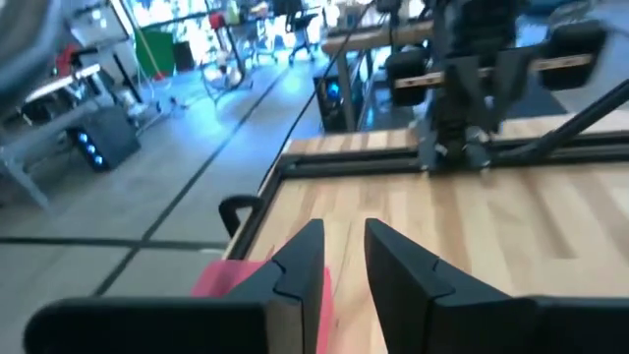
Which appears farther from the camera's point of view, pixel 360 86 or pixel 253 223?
pixel 360 86

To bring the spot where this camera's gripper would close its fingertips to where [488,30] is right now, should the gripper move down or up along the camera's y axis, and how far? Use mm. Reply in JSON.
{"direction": "up", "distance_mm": 161}

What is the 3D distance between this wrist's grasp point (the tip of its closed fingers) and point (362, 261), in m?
0.39

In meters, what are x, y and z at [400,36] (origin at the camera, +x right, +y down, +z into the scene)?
(0.416, -0.711, 1.573)

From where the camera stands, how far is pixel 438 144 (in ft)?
1.99

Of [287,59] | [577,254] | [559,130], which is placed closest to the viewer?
[577,254]

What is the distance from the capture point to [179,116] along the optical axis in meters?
4.07

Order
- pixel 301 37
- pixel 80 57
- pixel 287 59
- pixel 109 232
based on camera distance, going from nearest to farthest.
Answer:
1. pixel 109 232
2. pixel 80 57
3. pixel 301 37
4. pixel 287 59

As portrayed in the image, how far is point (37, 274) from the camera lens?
6.839 ft

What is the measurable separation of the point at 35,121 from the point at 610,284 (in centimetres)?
427.8

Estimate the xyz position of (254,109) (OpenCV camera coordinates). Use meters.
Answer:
(-0.717, -0.808, 3.649)

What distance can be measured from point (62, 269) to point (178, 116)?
2465mm

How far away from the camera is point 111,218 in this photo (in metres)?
2.43

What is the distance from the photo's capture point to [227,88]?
423.8 cm

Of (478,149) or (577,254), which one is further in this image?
(478,149)

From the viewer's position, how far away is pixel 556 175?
537mm

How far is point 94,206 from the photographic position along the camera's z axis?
2.67 meters

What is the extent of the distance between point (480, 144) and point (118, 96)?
4403 mm

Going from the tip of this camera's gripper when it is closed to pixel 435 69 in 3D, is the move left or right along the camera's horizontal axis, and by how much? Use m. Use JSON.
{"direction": "right", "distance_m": 0.112}

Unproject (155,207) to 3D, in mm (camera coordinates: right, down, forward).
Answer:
(-1226, 212, 2416)

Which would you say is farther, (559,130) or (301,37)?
(301,37)

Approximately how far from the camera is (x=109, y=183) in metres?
2.96

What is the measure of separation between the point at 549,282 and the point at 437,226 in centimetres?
15.9

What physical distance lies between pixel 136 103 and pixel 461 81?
4528mm

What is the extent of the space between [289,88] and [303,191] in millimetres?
3535

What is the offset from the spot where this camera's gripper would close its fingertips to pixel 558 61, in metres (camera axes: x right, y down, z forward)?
(0.213, -0.128, 0.180)

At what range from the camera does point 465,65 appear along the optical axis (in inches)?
11.47
